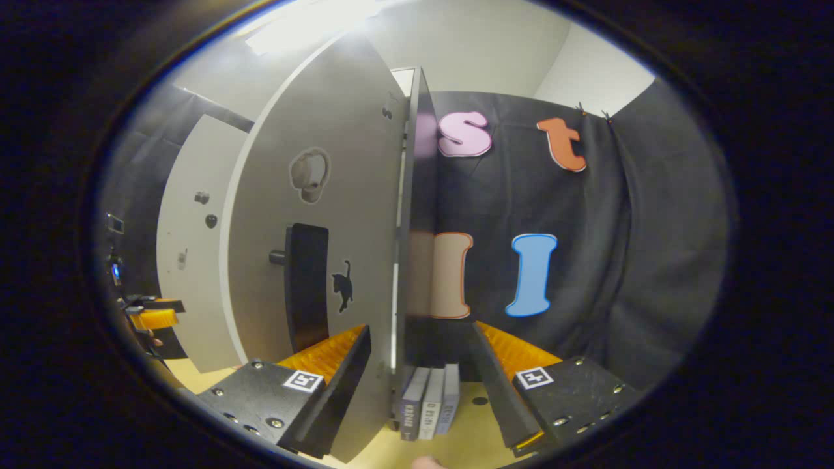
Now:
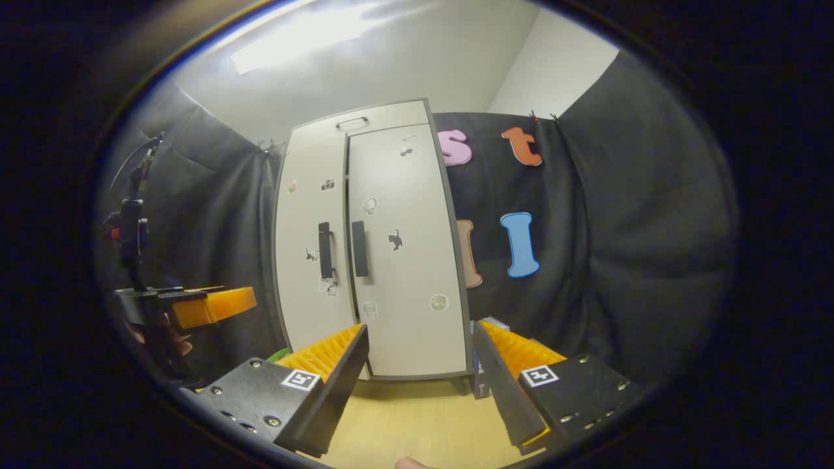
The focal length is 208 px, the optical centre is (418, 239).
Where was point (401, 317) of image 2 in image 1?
hidden
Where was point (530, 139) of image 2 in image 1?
[574, 136]
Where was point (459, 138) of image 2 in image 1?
[478, 122]
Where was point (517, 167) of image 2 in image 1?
[551, 170]
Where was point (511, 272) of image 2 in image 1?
[510, 309]
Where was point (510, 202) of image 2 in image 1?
[532, 218]
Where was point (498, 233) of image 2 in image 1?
[506, 258]
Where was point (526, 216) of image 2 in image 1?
[550, 240]
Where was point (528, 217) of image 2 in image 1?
[552, 241]
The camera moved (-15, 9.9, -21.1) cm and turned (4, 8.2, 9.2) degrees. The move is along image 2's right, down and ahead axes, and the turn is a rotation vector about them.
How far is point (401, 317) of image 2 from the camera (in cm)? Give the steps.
In image 1: hidden, so can't triangulate
Depth ≈ 46.4 cm
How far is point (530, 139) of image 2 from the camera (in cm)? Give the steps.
In image 1: (574, 136)
Lens distortion: too large to triangulate
Depth ≈ 86.7 cm
